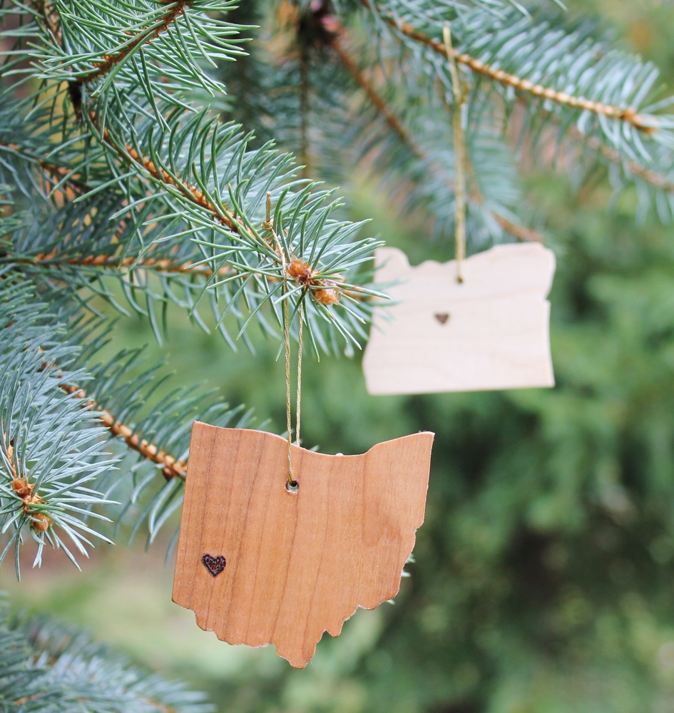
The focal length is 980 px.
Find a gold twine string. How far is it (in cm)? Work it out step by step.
Pixel: (286, 346)
Edges: (269, 194), (297, 485)
Size in the image = sqrt((297 - 269)^2 + (485 - 194)^2) = 292 px
Physical size: about 8.3 cm
Distance from the camera = focal length * physical size / size in the image = 980 * 8.3 / 292 = 27.9 cm
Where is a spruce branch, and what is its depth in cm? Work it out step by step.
Pixel: (414, 145)
Edges: (332, 45), (541, 241)
Size in the image = sqrt((541 - 332)^2 + (241 - 45)^2) = 287 px
Physical size: about 13.8 cm
Distance from the camera = focal length * physical size / size in the image = 980 * 13.8 / 287 = 47.1 cm
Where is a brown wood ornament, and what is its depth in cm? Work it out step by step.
Pixel: (293, 535)
Edges: (173, 582), (426, 488)
Size in the image = sqrt((426 - 173)^2 + (582 - 488)^2) = 270 px
Physical size: about 7.9 cm
Distance from the camera = focal length * physical size / size in the image = 980 * 7.9 / 270 = 28.7 cm
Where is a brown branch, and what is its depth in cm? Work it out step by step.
Pixel: (237, 226)
Edges: (91, 119), (365, 296)
Size in the image = sqrt((365 - 91)^2 + (296 - 119)^2) = 326 px
Physical size: about 9.2 cm
Distance from the camera = focal length * physical size / size in the image = 980 * 9.2 / 326 = 27.7 cm
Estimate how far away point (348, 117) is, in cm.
48.1
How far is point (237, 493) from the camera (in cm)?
28.5
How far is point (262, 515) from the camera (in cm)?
28.5
